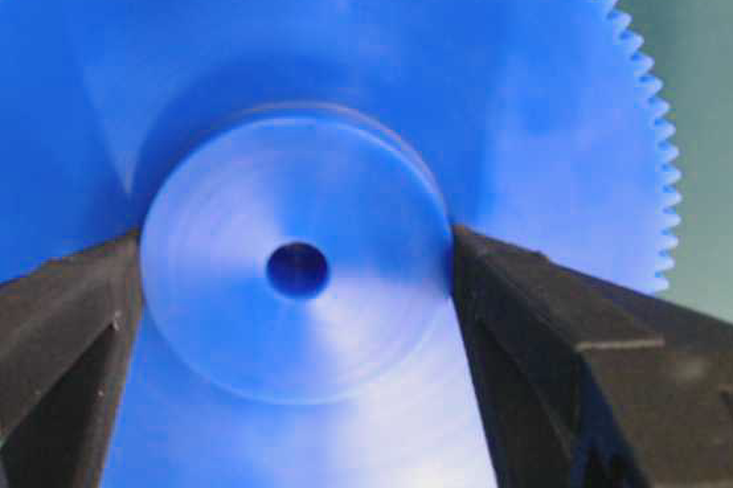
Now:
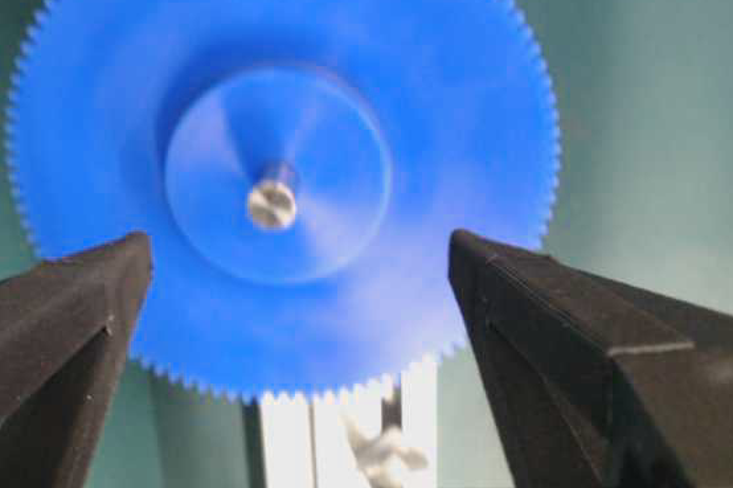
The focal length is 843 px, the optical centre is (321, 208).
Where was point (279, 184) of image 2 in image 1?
moved
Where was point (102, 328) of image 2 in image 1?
on the gripper
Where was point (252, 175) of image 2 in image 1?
moved
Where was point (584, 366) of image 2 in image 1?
on the gripper
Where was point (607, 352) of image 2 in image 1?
on the gripper
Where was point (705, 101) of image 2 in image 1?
out of view
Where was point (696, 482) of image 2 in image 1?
on the gripper
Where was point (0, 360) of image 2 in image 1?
on the gripper
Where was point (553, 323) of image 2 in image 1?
on the gripper
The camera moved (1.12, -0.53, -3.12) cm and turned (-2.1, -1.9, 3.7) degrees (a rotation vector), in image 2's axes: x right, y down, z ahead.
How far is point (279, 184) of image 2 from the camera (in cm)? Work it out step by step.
Same point in image 1: it moved, so can't triangulate
Depth ~ 20.7 cm
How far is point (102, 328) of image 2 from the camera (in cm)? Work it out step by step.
Same point in image 1: it moves with the camera, so can't triangulate
Depth ~ 14.5 cm
